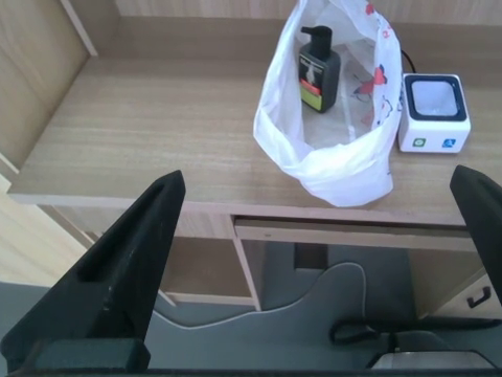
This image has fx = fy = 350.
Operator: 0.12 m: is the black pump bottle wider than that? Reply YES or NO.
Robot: NO.
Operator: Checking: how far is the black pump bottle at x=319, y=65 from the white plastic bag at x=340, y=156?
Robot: 0.180 m.
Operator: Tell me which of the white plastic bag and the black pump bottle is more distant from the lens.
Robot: The black pump bottle.
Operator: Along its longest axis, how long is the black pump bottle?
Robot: 0.134 m.
